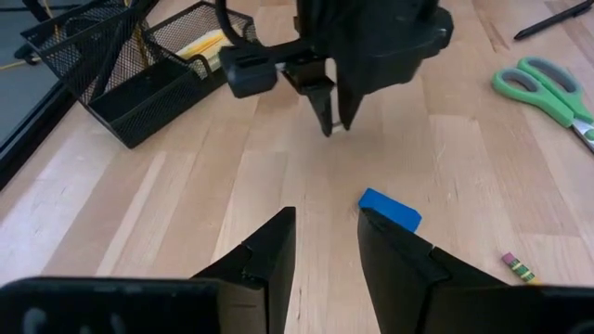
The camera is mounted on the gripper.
If you subtract the horizontal image position of the blue eraser at x=403, y=214 from that of the scissors at x=551, y=92, measured from the left edge, is the result positive?
yes

In image terms, which way, left or right, should the gripper shift to go from the blue eraser at x=403, y=214 over to the scissors at x=551, y=92?
right

Suppose a robot must pull the organizer at x=135, y=83, not push it, so it lines up with the image centre. Which side of the organizer at x=135, y=83 should the gripper hold, right or left?
right

If the robot collected items in top-down order as shown in the photo, which of the blue eraser at x=403, y=214 or the scissors at x=551, y=92 would be collected earlier?
the scissors

Would it be wrong to say the part of the organizer at x=135, y=83 is in the left half of the picture?
no

